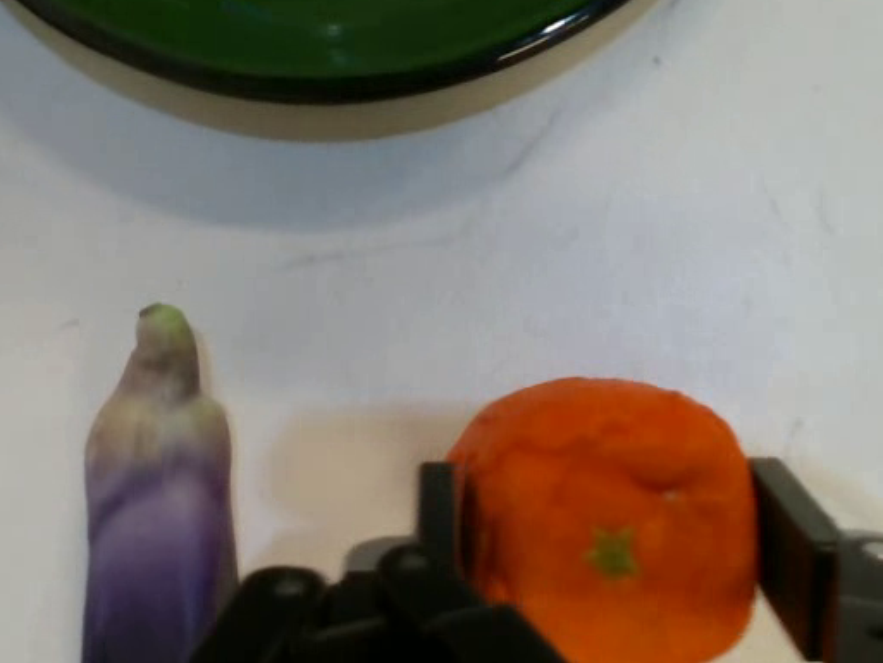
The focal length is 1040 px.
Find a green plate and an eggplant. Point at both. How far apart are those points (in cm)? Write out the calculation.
Green plate: at (324, 6), depth ≈ 25.1 cm
Eggplant: at (155, 514), depth ≈ 21.8 cm
Difference across the image ≈ 12.1 cm
Depth difference = 25.1 - 21.8 = 3.3 cm
Total distance = √(difference across the image² + depth difference²) = √(12.1² + 3.3²) = 12.5 cm
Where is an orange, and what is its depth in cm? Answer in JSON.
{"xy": [610, 526], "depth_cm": 16.1}
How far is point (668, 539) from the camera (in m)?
0.160
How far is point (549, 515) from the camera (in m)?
0.162
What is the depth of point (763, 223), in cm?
24.2
